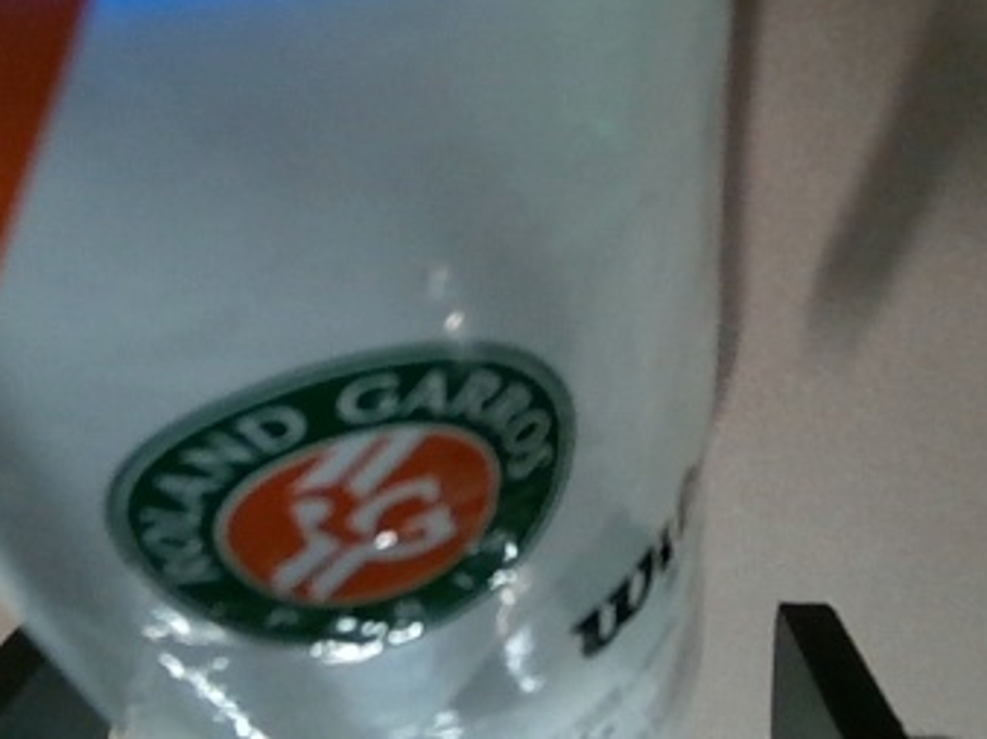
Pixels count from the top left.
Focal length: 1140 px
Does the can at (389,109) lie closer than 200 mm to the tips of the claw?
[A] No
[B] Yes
[B] Yes
